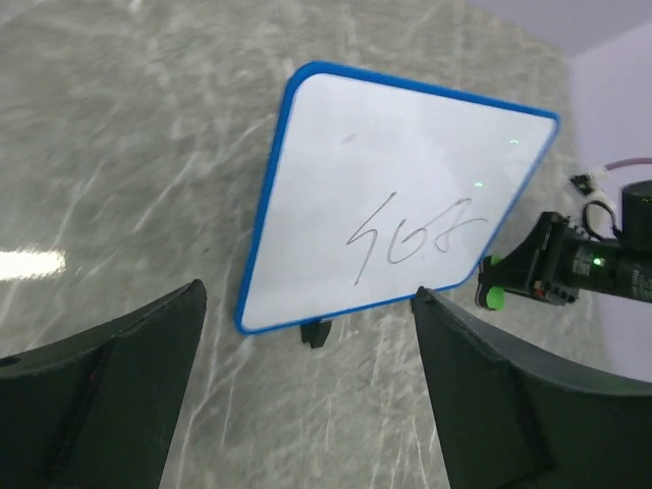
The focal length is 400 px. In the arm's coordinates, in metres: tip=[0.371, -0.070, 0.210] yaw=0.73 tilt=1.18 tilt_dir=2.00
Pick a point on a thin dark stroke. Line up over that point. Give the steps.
Thin dark stroke: at (354, 238)
Spot straight below the gripper: (171, 309)
Offset right in the picture ≈ 0.115 m
Offset up in the picture ≈ 0.057 m
Picture right, in the arm's axes = (cos(yaw), sin(yaw)) = (cos(0.73), sin(0.73)) = (0.745, 0.667)
Picture up, in the arm's axes = (-sin(yaw), cos(yaw)) = (-0.667, 0.745)
Move = offset right * picture right + offset up * picture up = 0.115 * (0.745, 0.667) + 0.057 * (-0.667, 0.745) = (0.048, 0.119) m
New position = tip + move = (0.371, -0.070) + (0.048, 0.119) = (0.419, 0.049) m
Distance to move = sqrt(0.048^2 + 0.119^2) = 0.128 m
Lined up already (within 0.02 m)? 0.128 >= 0.02, so no
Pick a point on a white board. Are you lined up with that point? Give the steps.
White board: at (397, 175)
Spot straight below the gripper: (171, 309)
Offset right in the picture ≈ 0.125 m
Offset up in the picture ≈ 0.100 m
Picture right, in the arm's axes = (cos(yaw), sin(yaw)) = (cos(0.73), sin(0.73)) = (0.745, 0.667)
Picture up, in the arm's axes = (-sin(yaw), cos(yaw)) = (-0.667, 0.745)
Move = offset right * picture right + offset up * picture up = 0.125 * (0.745, 0.667) + 0.100 * (-0.667, 0.745) = (0.026, 0.158) m
New position = tip + move = (0.371, -0.070) + (0.026, 0.158) = (0.397, 0.088) m
Distance to move = sqrt(0.026^2 + 0.158^2) = 0.160 m
Lined up (within 0.02 m)? 0.160 >= 0.02, so no
